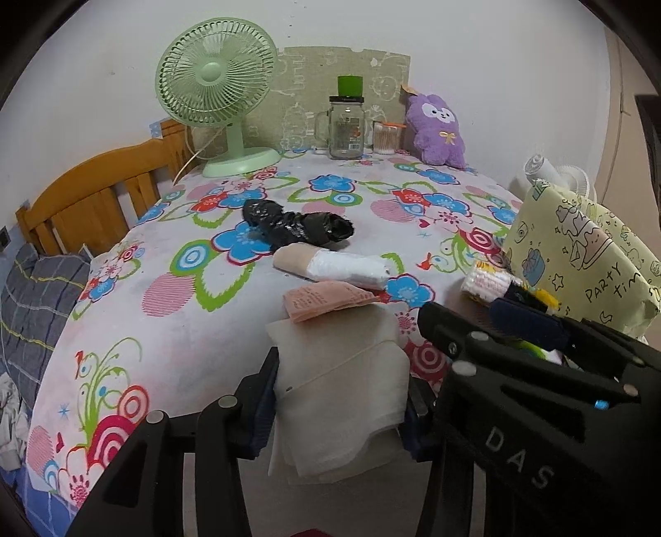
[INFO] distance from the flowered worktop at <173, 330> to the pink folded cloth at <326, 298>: 13.1 cm
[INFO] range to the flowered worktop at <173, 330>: 16.7 cm
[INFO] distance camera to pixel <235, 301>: 19.1 cm
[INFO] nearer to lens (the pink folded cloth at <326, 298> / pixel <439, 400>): pixel <439, 400>
